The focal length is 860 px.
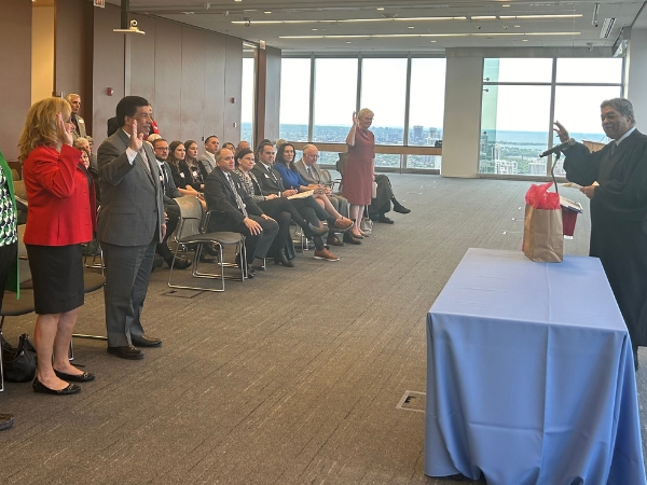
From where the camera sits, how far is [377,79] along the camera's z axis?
25.8m

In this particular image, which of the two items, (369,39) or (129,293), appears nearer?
(129,293)

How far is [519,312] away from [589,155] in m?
2.41

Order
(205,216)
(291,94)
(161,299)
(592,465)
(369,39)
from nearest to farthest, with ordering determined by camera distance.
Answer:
(592,465) < (161,299) < (205,216) < (369,39) < (291,94)

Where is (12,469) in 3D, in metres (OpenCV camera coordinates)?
(-1.24, 0.91, 3.40)

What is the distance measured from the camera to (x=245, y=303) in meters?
6.87

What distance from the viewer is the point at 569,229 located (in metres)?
4.96

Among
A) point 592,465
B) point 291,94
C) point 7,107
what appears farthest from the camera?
point 291,94

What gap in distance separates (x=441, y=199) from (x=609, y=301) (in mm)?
13388

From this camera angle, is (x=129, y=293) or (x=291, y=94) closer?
(x=129, y=293)

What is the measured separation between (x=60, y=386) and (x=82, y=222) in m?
0.86

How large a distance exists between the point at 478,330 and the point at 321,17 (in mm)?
14099

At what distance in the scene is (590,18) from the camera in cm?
1610

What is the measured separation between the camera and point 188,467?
3.49 meters

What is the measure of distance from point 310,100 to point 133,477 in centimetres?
2372

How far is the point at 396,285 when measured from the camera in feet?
25.9

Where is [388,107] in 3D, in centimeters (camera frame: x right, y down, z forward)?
(195, -405, 2585)

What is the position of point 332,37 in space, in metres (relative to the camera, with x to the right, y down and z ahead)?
(0.22, -4.94, 20.72)

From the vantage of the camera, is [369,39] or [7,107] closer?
[7,107]

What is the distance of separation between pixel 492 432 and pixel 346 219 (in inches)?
269

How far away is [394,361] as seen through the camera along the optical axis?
17.2ft

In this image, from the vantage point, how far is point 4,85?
38.4ft

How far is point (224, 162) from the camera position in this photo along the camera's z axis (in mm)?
8012
